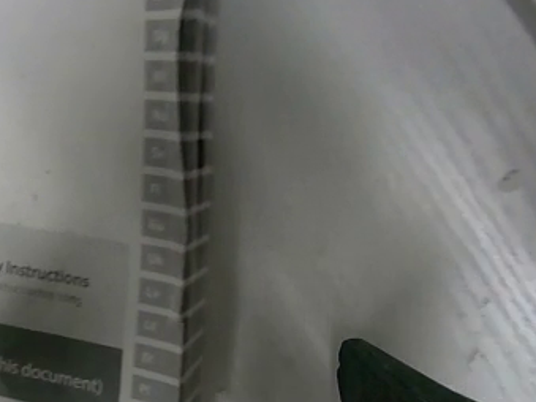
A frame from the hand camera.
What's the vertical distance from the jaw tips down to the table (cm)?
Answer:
1.7 centimetres
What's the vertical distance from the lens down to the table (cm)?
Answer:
15.5 centimetres
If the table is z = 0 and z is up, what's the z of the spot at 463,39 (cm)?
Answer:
0.0 centimetres
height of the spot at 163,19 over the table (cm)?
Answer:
2.8 centimetres
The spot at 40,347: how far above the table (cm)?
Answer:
1.9 centimetres
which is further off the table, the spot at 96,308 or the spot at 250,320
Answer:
the spot at 96,308
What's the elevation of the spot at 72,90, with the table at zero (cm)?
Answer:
2.1 centimetres
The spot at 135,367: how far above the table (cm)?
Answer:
2.1 centimetres
